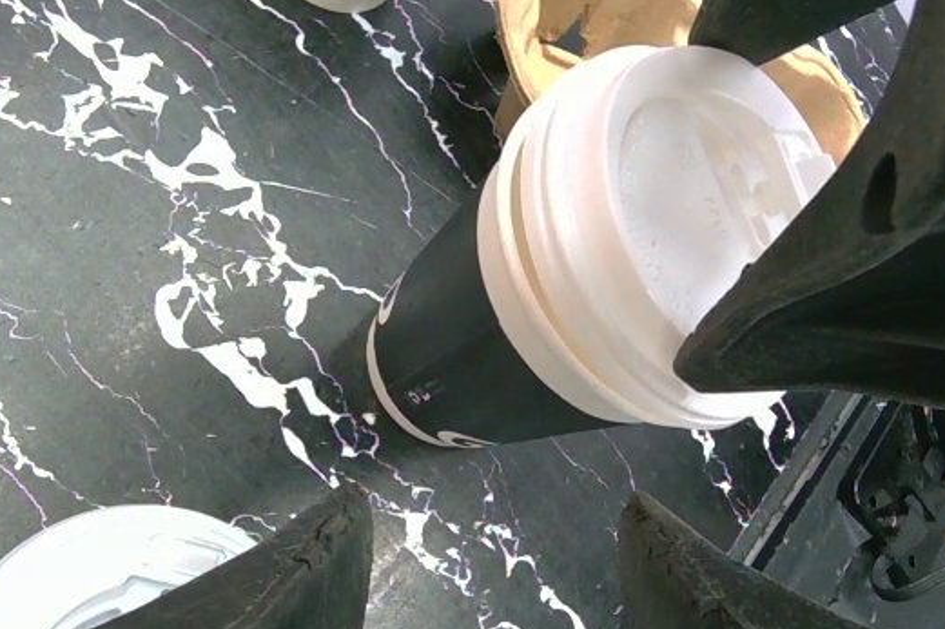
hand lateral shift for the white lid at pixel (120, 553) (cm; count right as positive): -9.3
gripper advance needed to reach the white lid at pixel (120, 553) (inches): 0.6
